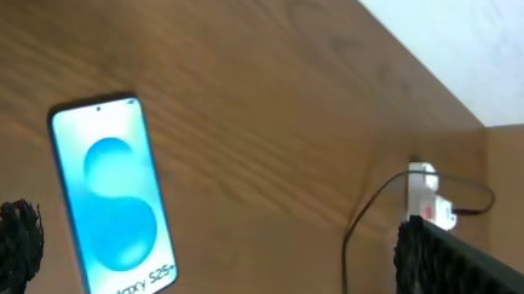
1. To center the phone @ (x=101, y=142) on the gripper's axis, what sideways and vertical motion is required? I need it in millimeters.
88 left, 86 down
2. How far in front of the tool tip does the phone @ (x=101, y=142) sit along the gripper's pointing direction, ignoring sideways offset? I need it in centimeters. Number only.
18
